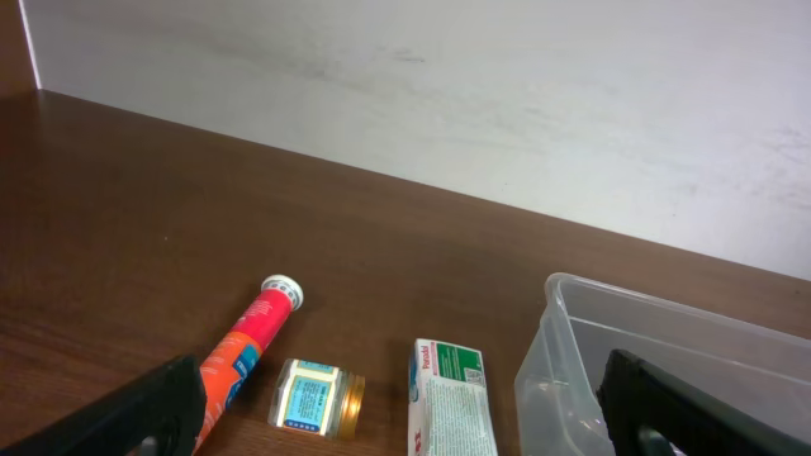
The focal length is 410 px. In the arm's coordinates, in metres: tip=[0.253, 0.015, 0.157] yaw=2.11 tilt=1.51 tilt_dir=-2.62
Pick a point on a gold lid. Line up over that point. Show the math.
Gold lid: at (356, 381)
Where the gripper would land: below the picture
Error right in the picture ~ 0.003 m
Error up in the picture ~ 0.107 m
Picture right, in the arm's axes = (cos(yaw), sin(yaw)) = (cos(2.11), sin(2.11)) = (-0.513, 0.858)
Picture up, in the arm's axes = (-sin(yaw), cos(yaw)) = (-0.858, -0.513)
Move = error right * picture right + error up * picture up = 0.003 * (-0.513, 0.858) + 0.107 * (-0.858, -0.513) = (-0.093, -0.052) m
Target = tip + move = (0.253, 0.015) + (-0.093, -0.052) = (0.160, -0.037) m
Length of the move = sqrt((-0.093)**2 + (-0.052)**2) = 0.107 m
Lined up before moving (within 0.02 m)? 0.107 >= 0.02, so no
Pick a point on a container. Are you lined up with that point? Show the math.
Container: at (319, 390)
Where the gripper would land: below the picture
Error right in the picture ~ -0.018 m
Error up in the picture ~ 0.095 m
Picture right, in the arm's axes = (cos(yaw), sin(yaw)) = (cos(2.11), sin(2.11)) = (-0.513, 0.858)
Picture up, in the arm's axes = (-sin(yaw), cos(yaw)) = (-0.858, -0.513)
Move = error right * picture right + error up * picture up = -0.018 * (-0.513, 0.858) + 0.095 * (-0.858, -0.513) = (-0.072, -0.064) m
Target = tip + move = (0.253, 0.015) + (-0.072, -0.064) = (0.181, -0.049) m
Length of the move = sqrt((-0.072)**2 + (-0.064)**2) = 0.096 m
Lined up (within 0.02 m)? 0.096 >= 0.02, so no
